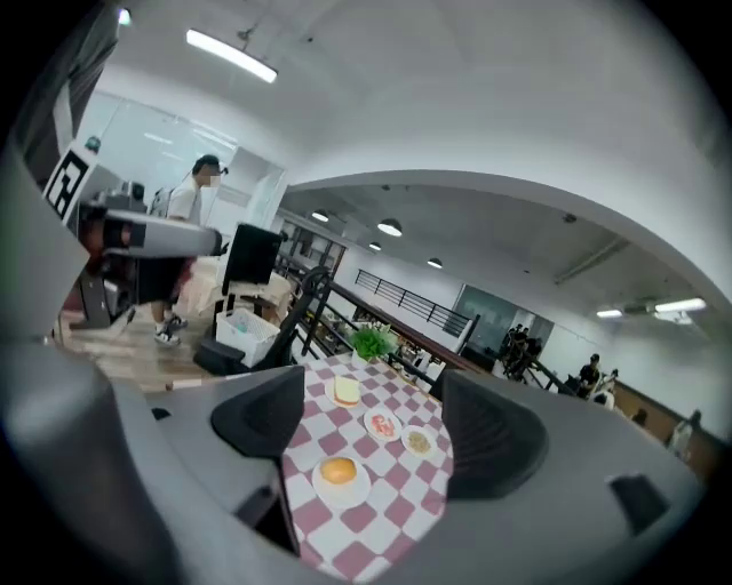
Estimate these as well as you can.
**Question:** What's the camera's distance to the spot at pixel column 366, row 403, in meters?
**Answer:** The depth is 0.637 m.

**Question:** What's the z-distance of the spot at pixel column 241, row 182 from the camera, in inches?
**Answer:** 90.3 in from the camera.

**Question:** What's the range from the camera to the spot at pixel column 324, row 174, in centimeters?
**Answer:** The camera is 208.2 cm from the spot at pixel column 324, row 174.

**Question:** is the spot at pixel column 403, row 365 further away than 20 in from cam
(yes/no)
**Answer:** yes

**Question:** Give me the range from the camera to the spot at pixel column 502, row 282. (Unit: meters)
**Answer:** I'd say 5.026 m.

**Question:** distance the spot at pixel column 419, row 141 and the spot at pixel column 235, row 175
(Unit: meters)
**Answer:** It comes to 2.895 m.

